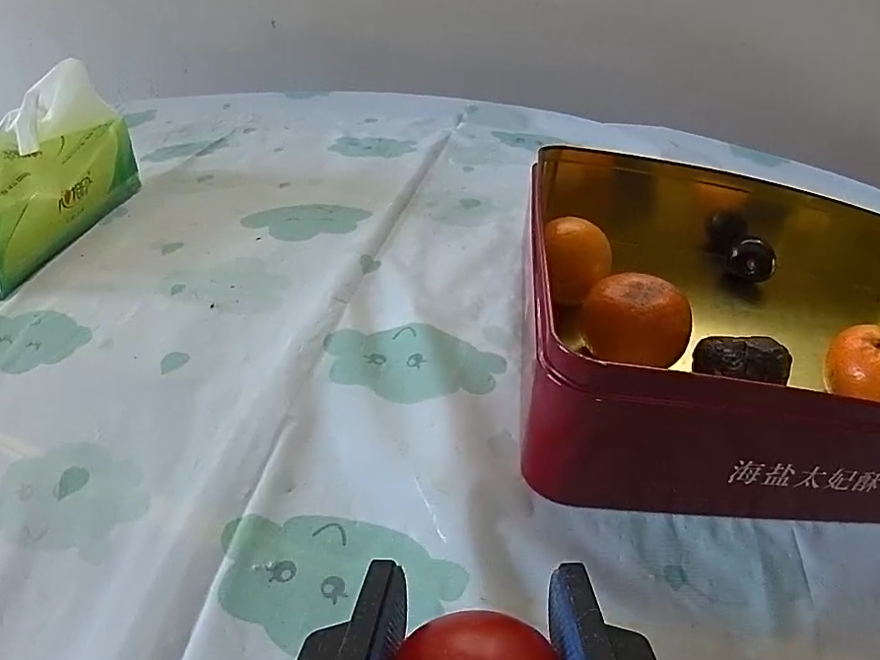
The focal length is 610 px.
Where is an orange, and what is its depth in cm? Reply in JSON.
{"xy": [632, 316], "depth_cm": 20.4}
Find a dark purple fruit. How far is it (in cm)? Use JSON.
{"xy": [753, 258], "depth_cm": 27.4}
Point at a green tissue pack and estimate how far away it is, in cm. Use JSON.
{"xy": [57, 165], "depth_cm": 25.8}
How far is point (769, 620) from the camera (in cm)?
15.0
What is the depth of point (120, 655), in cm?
12.9
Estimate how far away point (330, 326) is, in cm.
23.2
